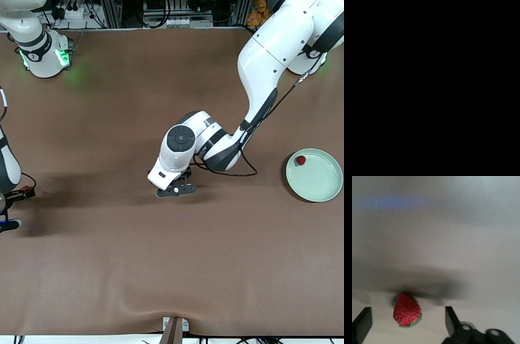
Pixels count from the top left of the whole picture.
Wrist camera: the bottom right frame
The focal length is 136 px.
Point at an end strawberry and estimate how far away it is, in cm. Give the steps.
Location: (407, 311)
Edges: (397, 297), (414, 324)
Apparent size = sqrt((414 - 397)**2 + (324 - 297)**2) = 32 px
Physical size ~ 3.7 cm
Depth = focal length * physical size / apparent size = 136 * 3.7 / 32 = 15.7 cm
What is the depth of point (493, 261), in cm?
13.3
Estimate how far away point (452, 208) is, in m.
0.109
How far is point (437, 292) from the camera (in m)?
0.160
